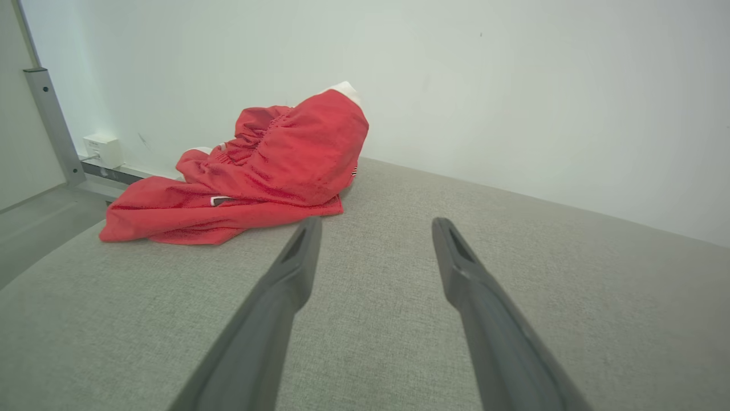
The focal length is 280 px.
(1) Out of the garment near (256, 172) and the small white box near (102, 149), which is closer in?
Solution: The garment.
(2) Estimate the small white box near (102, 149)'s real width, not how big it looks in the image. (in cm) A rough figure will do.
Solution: 10 cm.
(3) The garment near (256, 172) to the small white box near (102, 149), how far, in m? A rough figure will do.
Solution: 0.86 m.
